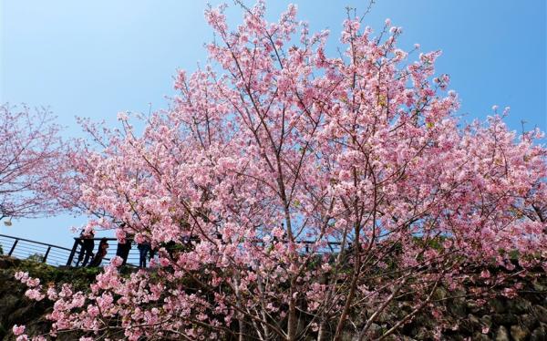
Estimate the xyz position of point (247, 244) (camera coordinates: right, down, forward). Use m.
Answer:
(-0.43, 1.23, 5.96)

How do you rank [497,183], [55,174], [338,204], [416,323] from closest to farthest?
[497,183], [338,204], [416,323], [55,174]

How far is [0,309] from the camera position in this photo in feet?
37.9

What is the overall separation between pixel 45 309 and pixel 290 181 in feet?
29.8

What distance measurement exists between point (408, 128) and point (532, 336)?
8.59 meters

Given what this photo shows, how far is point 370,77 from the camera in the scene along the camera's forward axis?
5477 mm

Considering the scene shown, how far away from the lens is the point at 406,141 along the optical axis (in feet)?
16.5

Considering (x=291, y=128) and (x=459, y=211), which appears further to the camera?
(x=291, y=128)

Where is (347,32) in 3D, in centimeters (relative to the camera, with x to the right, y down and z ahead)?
(130, -242, 631)

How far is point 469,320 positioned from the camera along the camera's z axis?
387 inches

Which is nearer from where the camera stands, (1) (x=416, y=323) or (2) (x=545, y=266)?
(2) (x=545, y=266)

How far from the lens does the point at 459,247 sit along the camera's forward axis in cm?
575

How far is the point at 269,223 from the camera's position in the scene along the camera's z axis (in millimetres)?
8312

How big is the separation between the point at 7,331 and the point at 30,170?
9.28 meters

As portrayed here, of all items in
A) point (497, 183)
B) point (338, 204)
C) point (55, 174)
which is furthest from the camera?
point (55, 174)

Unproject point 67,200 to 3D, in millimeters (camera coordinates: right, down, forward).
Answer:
(-9896, 1420, 17250)

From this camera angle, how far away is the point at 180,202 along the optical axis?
5562 mm

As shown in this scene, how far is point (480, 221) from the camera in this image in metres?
5.57

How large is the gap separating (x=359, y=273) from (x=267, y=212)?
162 inches

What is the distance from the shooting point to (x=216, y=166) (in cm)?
611

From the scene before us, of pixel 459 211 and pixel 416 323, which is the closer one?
pixel 459 211

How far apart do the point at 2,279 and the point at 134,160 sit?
948cm

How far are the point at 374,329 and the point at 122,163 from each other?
24.4ft
